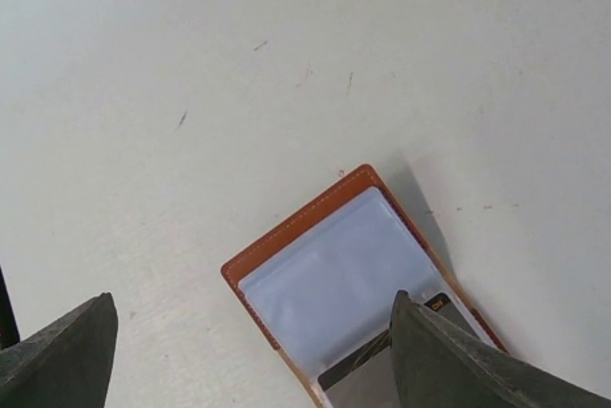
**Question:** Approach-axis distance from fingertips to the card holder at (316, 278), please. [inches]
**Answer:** 4.2

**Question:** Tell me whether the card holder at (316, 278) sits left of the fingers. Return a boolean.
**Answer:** false

